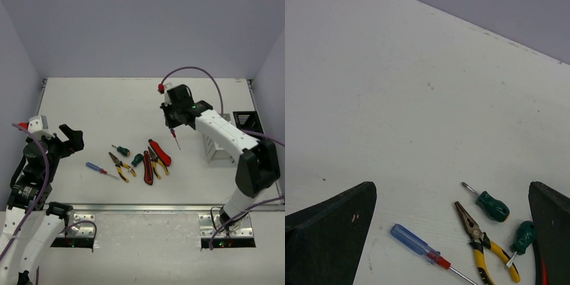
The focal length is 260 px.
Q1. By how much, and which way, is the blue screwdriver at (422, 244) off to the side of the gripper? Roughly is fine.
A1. left: 5 cm

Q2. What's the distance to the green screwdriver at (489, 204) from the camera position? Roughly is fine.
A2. 43 cm

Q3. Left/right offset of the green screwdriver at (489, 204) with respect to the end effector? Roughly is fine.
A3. right: 5 cm

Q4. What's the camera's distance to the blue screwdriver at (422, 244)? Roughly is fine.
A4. 37 cm

